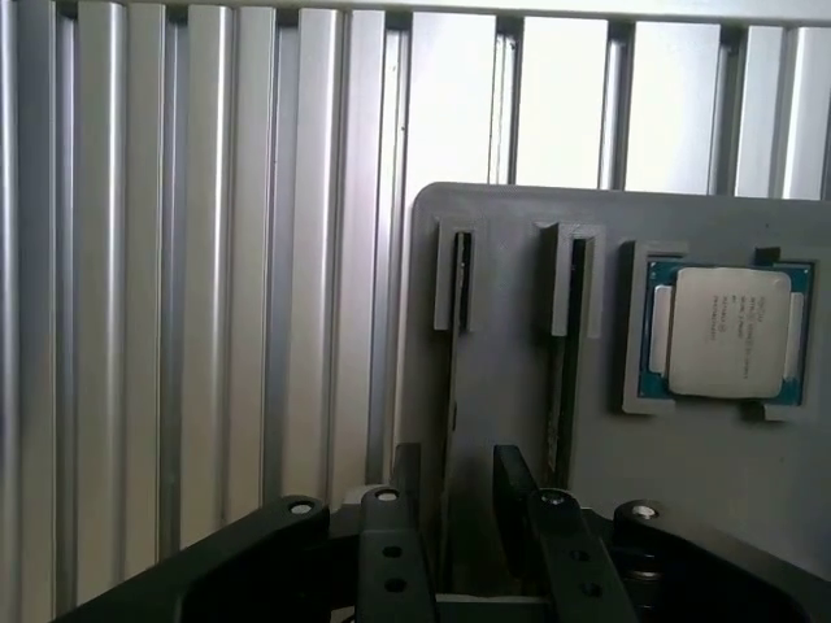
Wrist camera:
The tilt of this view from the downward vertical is 2 deg.
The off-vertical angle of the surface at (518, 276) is 89 deg.
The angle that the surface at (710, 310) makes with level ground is 1 deg.
